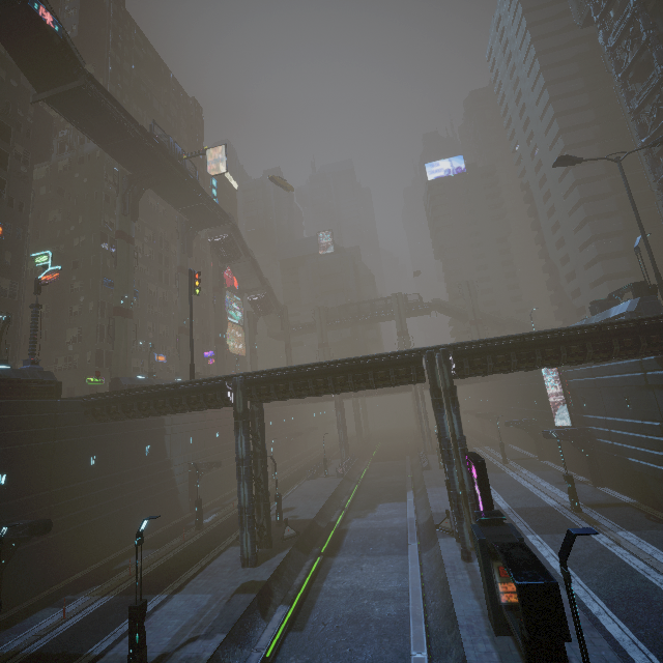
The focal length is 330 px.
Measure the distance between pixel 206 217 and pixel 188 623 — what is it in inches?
1827

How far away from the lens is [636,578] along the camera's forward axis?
50.4 ft

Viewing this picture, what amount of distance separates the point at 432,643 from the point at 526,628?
7073 millimetres

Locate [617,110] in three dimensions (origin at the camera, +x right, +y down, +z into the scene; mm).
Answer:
(43014, -33213, 49781)

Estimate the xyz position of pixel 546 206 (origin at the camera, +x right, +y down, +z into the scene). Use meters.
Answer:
(37.97, -22.05, 58.56)

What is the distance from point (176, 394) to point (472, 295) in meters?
57.7

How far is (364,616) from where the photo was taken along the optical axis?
1659cm

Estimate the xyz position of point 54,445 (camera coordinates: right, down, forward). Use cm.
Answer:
(-1915, 791, 2291)

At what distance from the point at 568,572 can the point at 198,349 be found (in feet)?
193

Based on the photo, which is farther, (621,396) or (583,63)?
(583,63)

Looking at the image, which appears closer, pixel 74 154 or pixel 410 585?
pixel 410 585

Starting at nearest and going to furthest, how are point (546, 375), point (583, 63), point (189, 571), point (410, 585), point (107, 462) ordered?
point (410, 585)
point (189, 571)
point (107, 462)
point (546, 375)
point (583, 63)

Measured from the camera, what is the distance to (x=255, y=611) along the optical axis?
1692 centimetres

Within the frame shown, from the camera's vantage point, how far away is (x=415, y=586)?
17.4 meters

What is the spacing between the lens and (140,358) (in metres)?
46.5

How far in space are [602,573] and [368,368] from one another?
49.8 feet

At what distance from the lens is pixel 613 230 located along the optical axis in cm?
4681

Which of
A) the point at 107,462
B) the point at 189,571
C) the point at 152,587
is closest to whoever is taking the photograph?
the point at 152,587

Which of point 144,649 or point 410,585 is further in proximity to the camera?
point 410,585

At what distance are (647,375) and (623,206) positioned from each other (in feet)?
129

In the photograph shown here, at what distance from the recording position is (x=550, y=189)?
185ft

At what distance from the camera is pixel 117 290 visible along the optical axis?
35906 mm

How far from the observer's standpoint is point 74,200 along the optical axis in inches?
1693
